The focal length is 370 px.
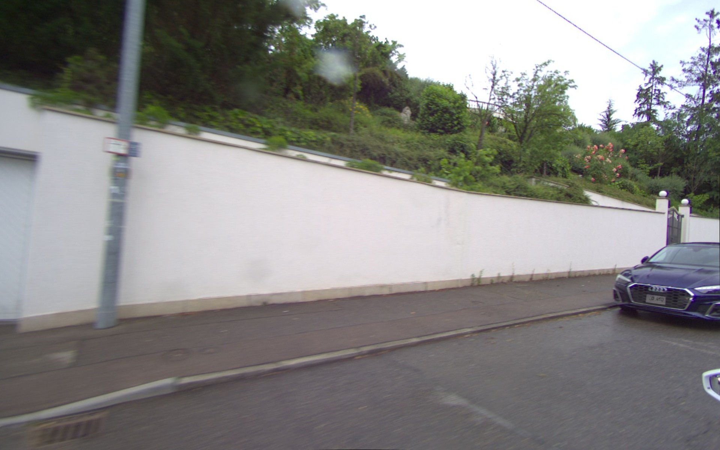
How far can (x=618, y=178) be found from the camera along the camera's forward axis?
21150mm

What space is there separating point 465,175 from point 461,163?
19.3 inches

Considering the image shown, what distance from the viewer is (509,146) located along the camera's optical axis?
14372 mm

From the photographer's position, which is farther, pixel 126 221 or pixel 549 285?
pixel 549 285

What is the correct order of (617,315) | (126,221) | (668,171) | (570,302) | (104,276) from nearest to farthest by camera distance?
(104,276)
(126,221)
(617,315)
(570,302)
(668,171)

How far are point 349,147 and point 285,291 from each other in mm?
4379

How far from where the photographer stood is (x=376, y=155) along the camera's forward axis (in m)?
10.0

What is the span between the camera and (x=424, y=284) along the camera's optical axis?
331 inches

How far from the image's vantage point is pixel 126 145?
509 centimetres

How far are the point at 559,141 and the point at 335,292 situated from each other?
9.29 meters

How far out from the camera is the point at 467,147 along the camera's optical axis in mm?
12502

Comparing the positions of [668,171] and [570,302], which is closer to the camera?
[570,302]

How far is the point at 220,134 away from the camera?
22.6ft

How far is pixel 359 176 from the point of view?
750 centimetres

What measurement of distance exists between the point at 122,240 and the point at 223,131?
2.57 metres

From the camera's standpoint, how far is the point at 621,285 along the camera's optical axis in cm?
699

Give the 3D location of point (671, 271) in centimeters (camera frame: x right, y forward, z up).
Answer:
(541, 648, -74)

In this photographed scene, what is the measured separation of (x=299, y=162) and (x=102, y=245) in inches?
130

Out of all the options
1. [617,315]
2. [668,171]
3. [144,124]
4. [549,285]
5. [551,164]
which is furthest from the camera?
[668,171]

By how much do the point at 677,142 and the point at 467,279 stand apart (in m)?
32.1

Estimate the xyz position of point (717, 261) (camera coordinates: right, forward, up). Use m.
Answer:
(6.70, 6.97, -0.62)

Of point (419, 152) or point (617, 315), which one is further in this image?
point (419, 152)

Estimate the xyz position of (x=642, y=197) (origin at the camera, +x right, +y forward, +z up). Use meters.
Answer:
(14.41, 19.03, 1.47)
